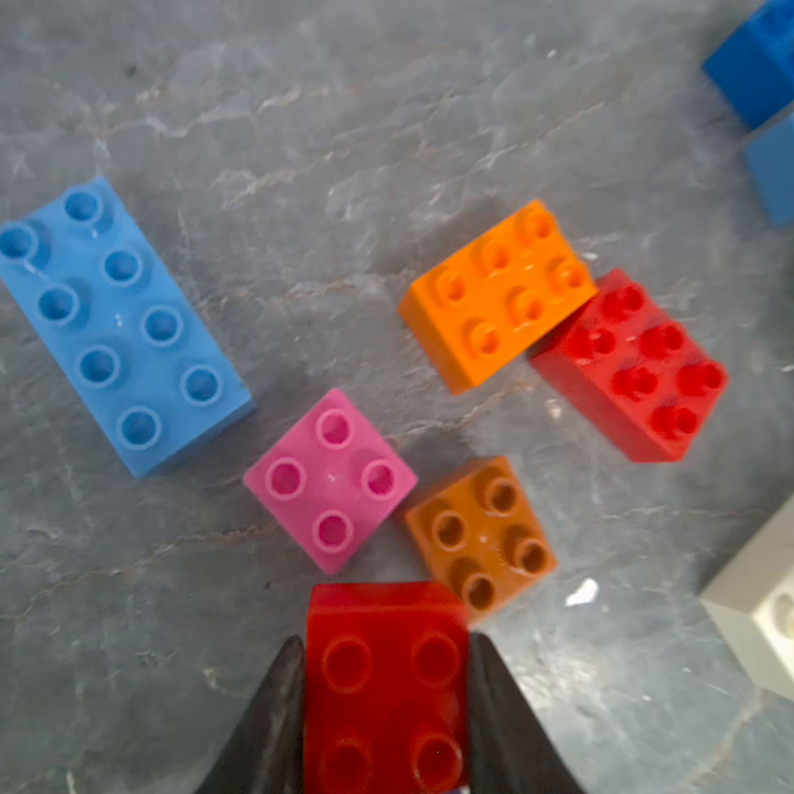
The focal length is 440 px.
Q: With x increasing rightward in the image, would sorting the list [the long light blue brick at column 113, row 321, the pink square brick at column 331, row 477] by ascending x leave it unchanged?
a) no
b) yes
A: b) yes
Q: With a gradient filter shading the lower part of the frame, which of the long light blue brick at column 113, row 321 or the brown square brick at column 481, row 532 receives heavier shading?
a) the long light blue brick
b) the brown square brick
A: b) the brown square brick
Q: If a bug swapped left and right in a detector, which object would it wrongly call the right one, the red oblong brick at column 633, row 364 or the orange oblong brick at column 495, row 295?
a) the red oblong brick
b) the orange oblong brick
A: b) the orange oblong brick
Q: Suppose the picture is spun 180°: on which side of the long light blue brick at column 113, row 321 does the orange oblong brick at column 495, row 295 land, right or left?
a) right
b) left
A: b) left
